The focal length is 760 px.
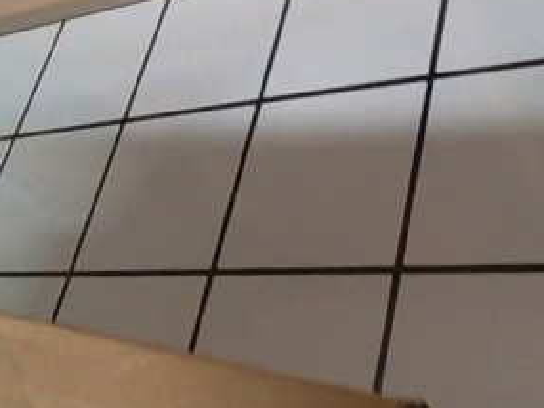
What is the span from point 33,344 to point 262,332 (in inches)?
6.98

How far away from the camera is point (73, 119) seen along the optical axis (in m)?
0.501

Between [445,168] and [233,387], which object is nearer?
[233,387]

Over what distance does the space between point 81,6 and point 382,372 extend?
0.384 metres

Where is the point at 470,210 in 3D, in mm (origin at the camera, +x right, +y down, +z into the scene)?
(83, 3, 309)

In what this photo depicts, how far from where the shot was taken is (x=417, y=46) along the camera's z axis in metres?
0.371

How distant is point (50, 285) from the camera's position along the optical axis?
43.3 cm

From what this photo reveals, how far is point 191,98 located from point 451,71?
0.527 feet

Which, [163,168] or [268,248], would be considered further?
[163,168]

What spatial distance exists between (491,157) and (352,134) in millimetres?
75

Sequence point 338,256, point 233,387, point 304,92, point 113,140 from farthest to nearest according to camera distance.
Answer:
1. point 113,140
2. point 304,92
3. point 338,256
4. point 233,387

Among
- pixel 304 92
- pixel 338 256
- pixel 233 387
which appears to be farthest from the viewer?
pixel 304 92

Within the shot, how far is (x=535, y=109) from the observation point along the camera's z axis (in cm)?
31.6

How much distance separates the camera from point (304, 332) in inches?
12.82

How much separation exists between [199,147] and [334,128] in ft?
0.279

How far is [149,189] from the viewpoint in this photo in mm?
427

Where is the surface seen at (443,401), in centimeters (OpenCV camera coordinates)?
(6.5, 7.5, 27.6)

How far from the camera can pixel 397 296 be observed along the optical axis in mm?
309

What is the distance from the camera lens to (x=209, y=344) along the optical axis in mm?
351

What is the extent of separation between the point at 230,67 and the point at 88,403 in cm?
31.1

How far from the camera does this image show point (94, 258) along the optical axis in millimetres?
424

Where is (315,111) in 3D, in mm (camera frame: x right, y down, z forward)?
(23, -47, 387)
